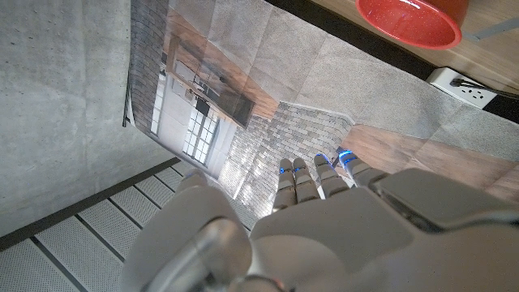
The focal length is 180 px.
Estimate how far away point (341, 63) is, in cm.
60.3
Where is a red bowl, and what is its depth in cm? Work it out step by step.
Location: (422, 23)
Endpoints: (371, 24), (461, 24)
Apparent span = 461 - 371 = 90 px
True span ≈ 15.1 cm
Depth = focal length * true span / apparent span = 180 * 15.1 / 90 = 30.2 cm
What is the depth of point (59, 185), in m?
1.085
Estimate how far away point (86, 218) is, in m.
1.218
